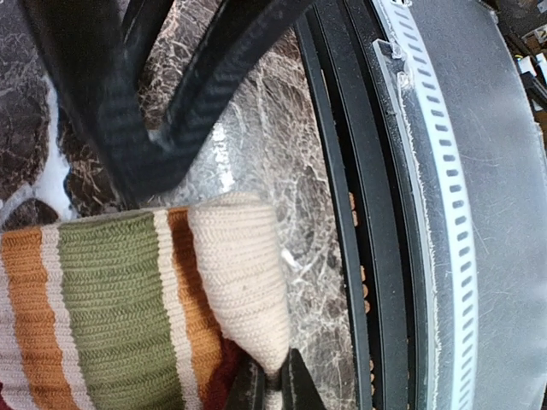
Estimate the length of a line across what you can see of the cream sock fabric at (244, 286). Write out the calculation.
True size ≈ 2.4 cm
Edge pixels: (206, 294), (284, 278)
Apparent size = √((284 - 206)² + (294 - 278)²) = 80 px
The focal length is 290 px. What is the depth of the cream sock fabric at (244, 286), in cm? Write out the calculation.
Depth = focal length × true size / apparent size = 290 × 2.4 / 80 = 8.7 cm
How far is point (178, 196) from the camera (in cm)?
10.2
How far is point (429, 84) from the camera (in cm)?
17.9
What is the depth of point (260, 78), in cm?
12.3
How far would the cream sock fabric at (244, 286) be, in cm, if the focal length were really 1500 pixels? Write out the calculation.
Depth = focal length × true size / apparent size = 1500 × 2.4 / 80 = 45.0 cm
